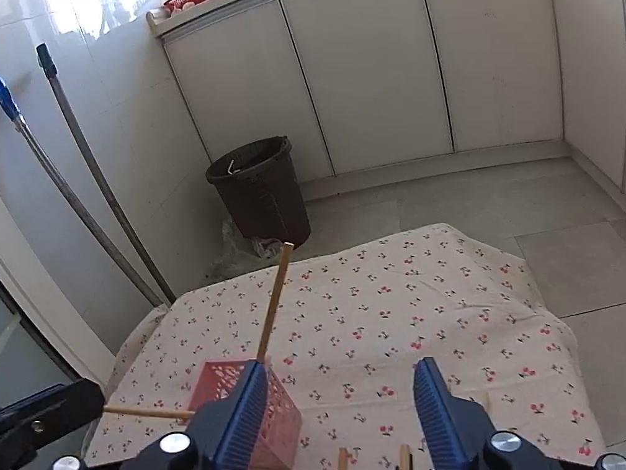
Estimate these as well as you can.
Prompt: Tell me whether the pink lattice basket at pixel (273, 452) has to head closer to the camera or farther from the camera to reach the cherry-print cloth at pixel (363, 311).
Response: farther

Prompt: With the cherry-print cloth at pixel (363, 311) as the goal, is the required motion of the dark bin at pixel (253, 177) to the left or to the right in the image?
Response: right

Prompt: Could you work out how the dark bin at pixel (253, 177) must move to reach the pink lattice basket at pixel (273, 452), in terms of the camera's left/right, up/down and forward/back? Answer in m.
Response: 0.167 to the right; 0.416 down; 0.638 back

